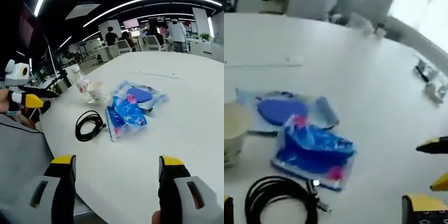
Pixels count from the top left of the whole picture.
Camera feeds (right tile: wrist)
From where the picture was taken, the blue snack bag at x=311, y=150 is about 11.6 inches away.
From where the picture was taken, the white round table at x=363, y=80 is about 25.5 inches away.
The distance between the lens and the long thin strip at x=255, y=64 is 18.9 inches.
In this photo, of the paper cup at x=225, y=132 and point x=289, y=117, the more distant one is point x=289, y=117.
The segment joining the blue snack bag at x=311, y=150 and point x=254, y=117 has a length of 5.5 inches.
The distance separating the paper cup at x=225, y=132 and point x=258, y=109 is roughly 5.4 inches.
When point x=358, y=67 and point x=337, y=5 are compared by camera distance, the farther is point x=337, y=5.
